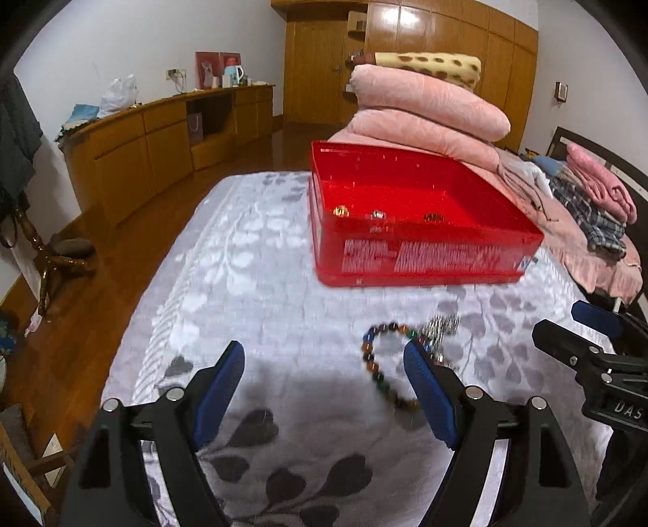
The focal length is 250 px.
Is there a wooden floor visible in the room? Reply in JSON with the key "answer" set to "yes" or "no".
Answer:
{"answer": "yes"}
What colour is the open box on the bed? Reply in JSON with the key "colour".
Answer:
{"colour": "red"}
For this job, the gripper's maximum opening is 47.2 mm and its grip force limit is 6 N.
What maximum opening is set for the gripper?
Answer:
The gripper's maximum opening is set to 47.2 mm.
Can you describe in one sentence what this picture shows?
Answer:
Robot grippers reach toward an open box and a beaded bracelet on a leaf-patterned bed cover, in a bedroom with folded bedding and wooden furniture behind.
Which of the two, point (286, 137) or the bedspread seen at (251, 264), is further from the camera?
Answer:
point (286, 137)
